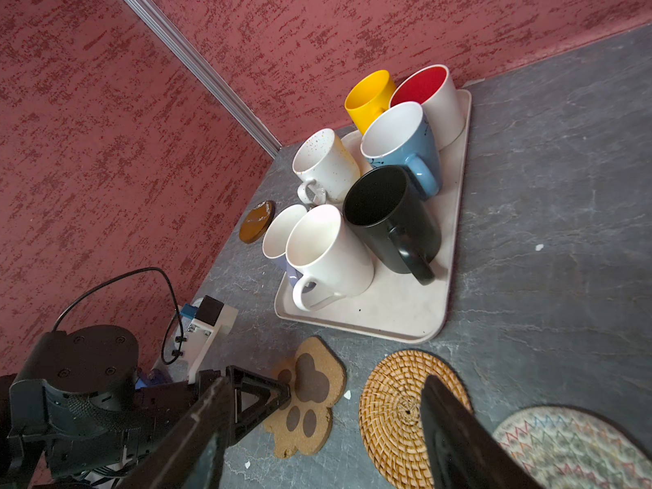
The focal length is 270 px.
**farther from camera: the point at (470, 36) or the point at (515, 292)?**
The point at (470, 36).

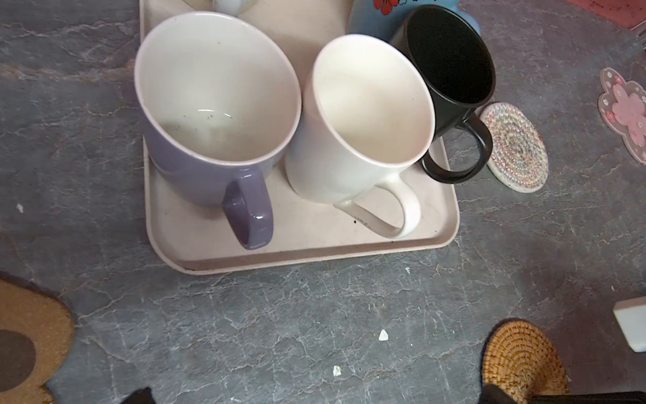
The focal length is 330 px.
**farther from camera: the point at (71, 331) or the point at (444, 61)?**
The point at (444, 61).

